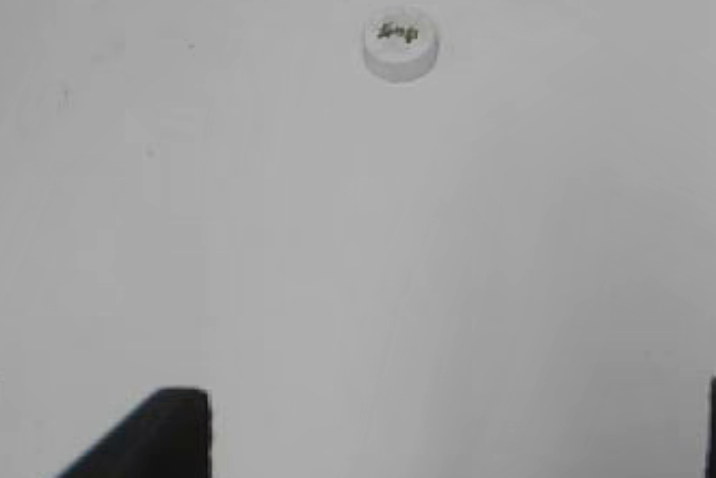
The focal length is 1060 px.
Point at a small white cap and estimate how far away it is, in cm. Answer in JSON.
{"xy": [401, 33], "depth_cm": 43.2}
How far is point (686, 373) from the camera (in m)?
0.37
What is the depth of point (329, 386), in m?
0.36
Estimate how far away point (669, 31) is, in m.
0.45
